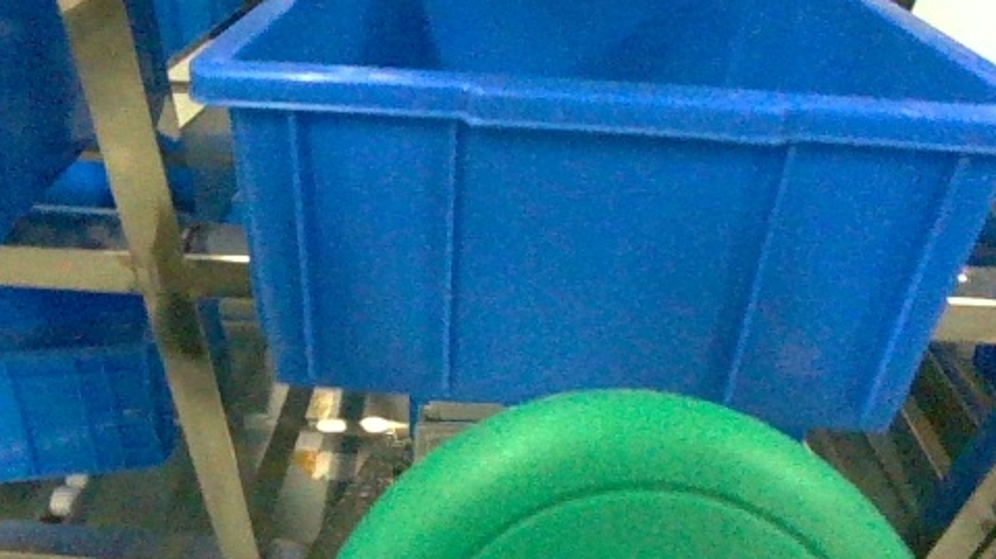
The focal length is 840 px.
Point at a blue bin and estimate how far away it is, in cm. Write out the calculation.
Pixel: (522, 185)
Edge pixels: (235, 135), (989, 206)
Size in the image = sqrt((989 - 235)^2 + (206 - 135)^2) = 757 px
True size ≈ 30.8 cm
Distance = focal length * true size / size in the image = 840 * 30.8 / 757 = 34.2 cm
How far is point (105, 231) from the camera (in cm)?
56.6
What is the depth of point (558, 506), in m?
0.08
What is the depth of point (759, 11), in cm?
69.9
